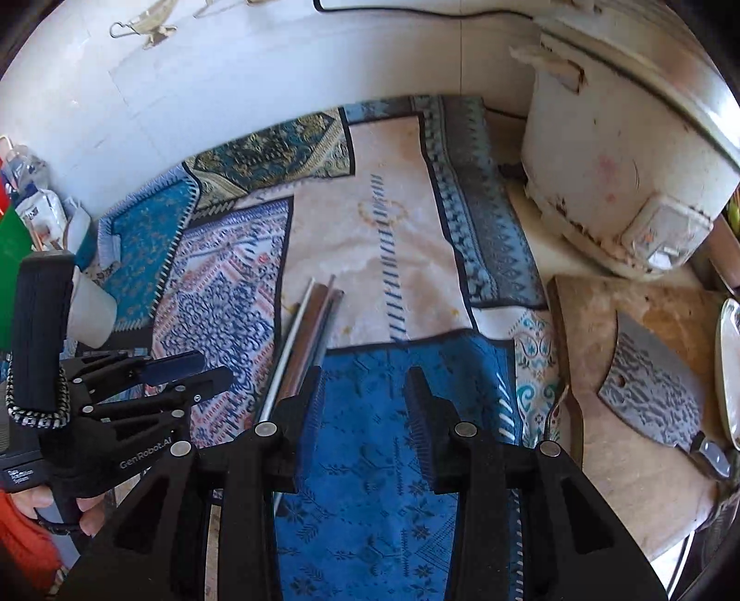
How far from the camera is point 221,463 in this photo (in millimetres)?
66

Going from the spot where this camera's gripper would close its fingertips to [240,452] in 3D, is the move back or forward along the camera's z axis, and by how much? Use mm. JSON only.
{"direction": "back", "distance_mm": 63}

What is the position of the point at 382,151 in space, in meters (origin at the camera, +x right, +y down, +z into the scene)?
(0.027, -0.196, 0.326)

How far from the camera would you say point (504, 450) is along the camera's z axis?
7.0 centimetres

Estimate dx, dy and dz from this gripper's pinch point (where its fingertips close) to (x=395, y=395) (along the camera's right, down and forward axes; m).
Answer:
(0.024, 0.032, 0.080)

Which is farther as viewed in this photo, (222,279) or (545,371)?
(222,279)

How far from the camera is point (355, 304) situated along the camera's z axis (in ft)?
0.813

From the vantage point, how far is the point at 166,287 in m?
0.297

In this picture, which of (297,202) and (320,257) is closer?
(320,257)

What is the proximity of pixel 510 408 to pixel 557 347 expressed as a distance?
0.077 metres

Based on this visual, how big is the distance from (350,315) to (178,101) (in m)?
0.366

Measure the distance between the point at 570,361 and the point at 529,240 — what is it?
134 mm

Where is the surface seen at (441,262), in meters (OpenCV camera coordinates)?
(0.071, -0.038, 0.246)

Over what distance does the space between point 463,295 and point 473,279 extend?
0.018m

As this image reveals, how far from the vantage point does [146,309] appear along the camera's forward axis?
289 millimetres

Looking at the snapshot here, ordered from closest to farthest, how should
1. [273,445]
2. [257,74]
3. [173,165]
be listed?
[273,445] → [257,74] → [173,165]

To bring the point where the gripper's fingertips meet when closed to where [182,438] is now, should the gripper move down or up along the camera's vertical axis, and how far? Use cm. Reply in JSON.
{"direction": "down", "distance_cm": 3.0}

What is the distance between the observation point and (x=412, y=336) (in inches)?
8.98

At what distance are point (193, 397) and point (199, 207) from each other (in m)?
0.321

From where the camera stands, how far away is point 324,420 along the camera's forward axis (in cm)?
20.8

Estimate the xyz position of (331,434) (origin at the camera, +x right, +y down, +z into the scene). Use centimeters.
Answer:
(-2.3, 9.8, 20.2)

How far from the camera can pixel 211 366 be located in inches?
9.53

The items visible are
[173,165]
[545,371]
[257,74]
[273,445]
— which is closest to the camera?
[273,445]

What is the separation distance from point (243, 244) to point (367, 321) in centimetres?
17.3

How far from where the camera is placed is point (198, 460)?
2.52 inches

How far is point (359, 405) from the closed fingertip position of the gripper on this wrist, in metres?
0.089

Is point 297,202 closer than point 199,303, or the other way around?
point 199,303
